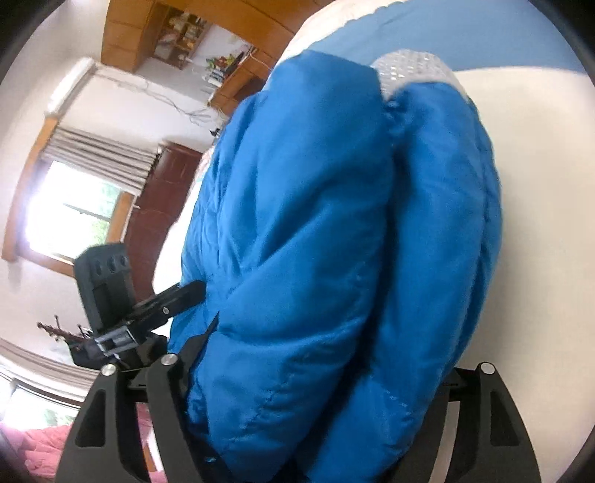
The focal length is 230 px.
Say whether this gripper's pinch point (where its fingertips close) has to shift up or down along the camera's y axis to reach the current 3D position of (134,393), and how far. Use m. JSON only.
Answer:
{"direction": "down", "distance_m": 0.029}

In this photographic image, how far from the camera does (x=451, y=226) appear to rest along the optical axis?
0.157 ft

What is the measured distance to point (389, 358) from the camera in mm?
60

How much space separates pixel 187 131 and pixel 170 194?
0.852 metres

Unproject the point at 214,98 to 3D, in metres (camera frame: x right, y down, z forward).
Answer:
(-1.054, -1.924, 2.230)

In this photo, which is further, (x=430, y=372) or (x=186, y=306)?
(x=186, y=306)

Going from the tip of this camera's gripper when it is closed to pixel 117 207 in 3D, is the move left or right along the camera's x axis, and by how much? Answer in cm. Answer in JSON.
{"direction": "left", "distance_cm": 205.5}

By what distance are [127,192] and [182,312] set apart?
2731 mm

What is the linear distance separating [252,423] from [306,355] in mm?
28

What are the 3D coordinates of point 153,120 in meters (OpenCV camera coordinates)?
(-1.760, -1.612, 2.018)

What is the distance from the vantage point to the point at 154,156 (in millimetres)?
2093

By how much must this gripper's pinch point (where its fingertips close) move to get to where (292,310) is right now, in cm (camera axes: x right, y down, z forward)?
(-0.3, -2.2, -7.1)

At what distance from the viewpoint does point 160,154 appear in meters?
2.094

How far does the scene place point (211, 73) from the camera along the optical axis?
6.780 ft

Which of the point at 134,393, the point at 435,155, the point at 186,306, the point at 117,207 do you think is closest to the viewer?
the point at 435,155

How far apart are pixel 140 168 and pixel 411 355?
288.1 cm

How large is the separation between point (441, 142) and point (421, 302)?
43 millimetres

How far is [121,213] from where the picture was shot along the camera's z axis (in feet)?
6.540

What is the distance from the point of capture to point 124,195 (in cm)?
197.8

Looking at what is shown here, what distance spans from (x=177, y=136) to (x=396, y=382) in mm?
3048

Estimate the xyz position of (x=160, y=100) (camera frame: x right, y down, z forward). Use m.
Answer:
(-1.715, -1.890, 1.968)

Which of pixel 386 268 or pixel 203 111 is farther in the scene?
pixel 203 111

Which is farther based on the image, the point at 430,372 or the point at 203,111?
the point at 203,111

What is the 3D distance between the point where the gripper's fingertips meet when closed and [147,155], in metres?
2.835

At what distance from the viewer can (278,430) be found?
5.5 cm

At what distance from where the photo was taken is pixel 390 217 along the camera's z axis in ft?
0.199

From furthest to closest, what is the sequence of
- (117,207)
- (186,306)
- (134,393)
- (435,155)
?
1. (117,207)
2. (186,306)
3. (134,393)
4. (435,155)
